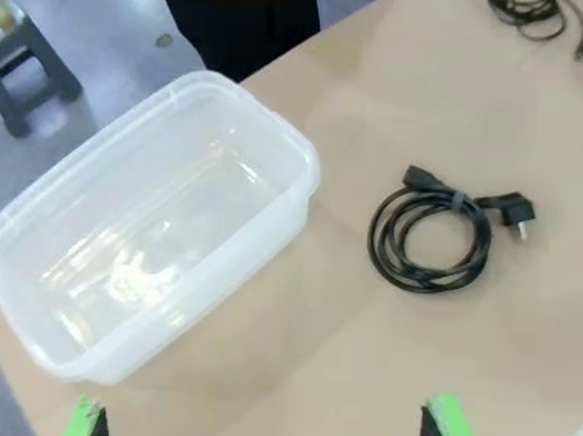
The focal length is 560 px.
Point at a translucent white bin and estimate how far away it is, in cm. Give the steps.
Location: (161, 213)
Edge pixels: (84, 144), (215, 305)
Apparent span = sqrt((215 - 84)^2 + (305 - 144)^2) = 208 px
Physical span: about 22.5 cm
Depth = focal length * physical span / apparent span = 560 * 22.5 / 208 = 60.6 cm
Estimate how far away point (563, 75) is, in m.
0.675
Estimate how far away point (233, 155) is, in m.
0.658
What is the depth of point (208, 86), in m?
0.588
